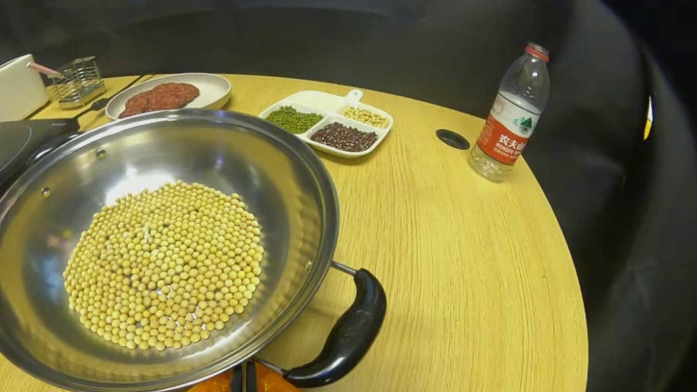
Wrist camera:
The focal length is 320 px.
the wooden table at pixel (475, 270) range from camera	269mm
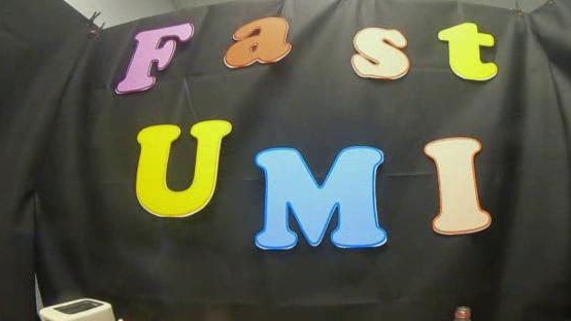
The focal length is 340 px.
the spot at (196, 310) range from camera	882mm
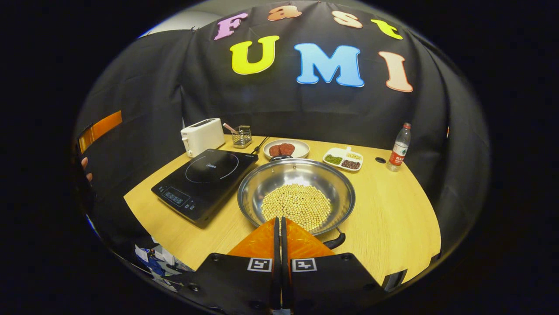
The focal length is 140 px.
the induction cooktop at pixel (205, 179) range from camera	377mm
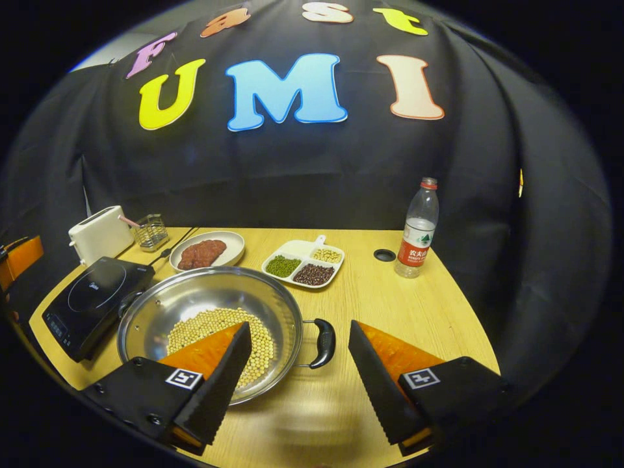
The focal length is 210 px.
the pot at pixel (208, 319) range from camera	292mm
